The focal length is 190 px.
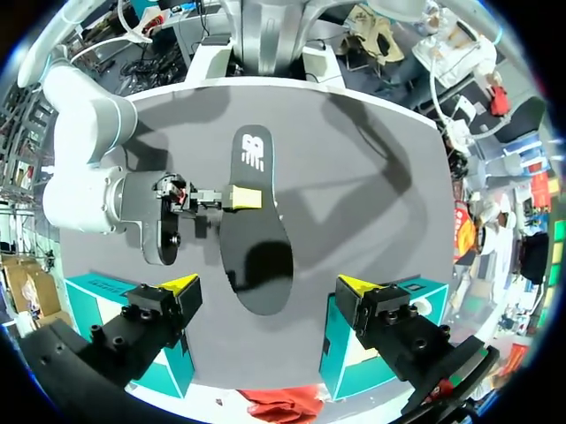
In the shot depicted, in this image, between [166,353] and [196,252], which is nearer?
[166,353]

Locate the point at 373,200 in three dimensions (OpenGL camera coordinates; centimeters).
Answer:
(28.4, 2.9, -48.5)

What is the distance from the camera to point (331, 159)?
48.4cm

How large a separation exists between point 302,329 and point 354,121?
63.7 cm

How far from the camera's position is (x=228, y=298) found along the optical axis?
0.423 meters

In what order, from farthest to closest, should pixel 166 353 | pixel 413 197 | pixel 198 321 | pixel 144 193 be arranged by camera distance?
pixel 413 197
pixel 198 321
pixel 166 353
pixel 144 193

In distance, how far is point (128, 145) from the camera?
1.415 ft

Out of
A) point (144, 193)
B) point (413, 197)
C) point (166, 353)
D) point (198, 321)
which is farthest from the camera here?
point (413, 197)

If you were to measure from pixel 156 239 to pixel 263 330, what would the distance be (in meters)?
0.392

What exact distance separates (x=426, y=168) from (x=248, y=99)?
2.221ft

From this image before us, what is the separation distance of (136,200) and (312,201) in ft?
1.273

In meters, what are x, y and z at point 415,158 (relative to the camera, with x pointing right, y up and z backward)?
(0.512, 0.188, -0.522)

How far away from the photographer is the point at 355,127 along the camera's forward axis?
1.657ft

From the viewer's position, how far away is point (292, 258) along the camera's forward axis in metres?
0.226

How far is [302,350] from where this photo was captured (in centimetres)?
42.3

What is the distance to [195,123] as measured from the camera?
1.504 feet

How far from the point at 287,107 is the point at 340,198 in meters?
0.301

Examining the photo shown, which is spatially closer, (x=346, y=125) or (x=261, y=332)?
(x=261, y=332)

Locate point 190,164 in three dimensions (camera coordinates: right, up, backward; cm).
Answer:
(-22.0, 11.9, -44.6)

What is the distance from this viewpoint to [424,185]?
516mm

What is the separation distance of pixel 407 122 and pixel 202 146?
74.1 cm

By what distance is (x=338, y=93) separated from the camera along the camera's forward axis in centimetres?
52.0

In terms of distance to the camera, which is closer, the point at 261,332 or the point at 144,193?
the point at 144,193
